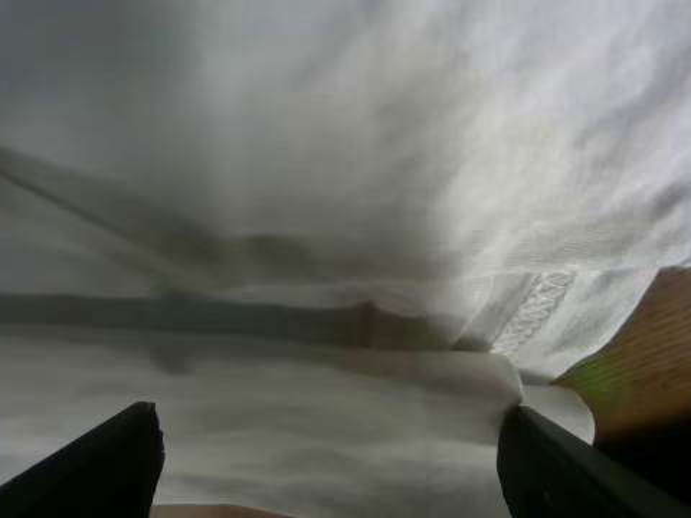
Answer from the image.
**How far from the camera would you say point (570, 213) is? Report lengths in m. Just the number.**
0.078

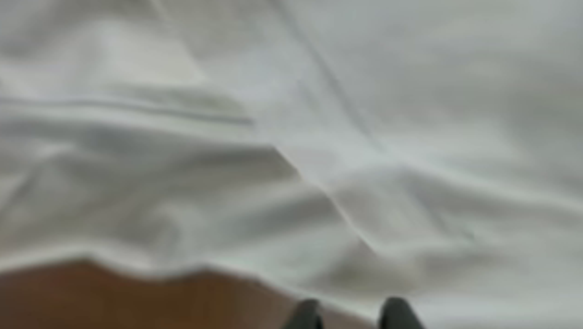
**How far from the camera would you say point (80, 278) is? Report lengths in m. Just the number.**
0.179

